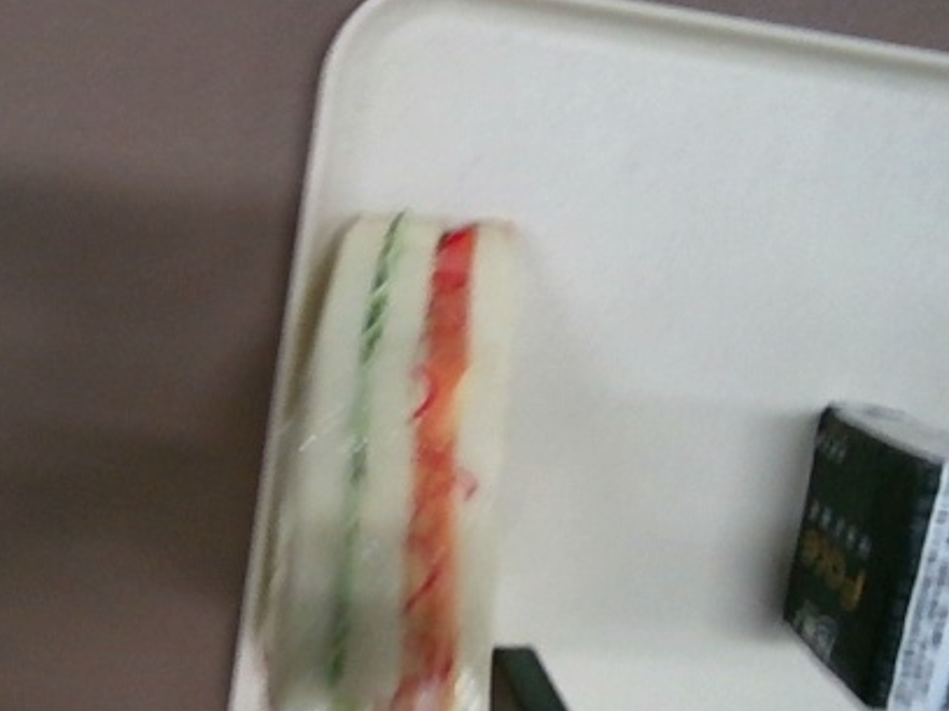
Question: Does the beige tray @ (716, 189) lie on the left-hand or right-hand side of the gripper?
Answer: right

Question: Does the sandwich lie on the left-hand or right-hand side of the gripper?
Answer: right

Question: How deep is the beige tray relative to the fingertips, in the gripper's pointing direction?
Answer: approx. 118 mm

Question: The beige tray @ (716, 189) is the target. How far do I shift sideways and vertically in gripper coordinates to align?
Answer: right by 122 mm, then up by 85 mm

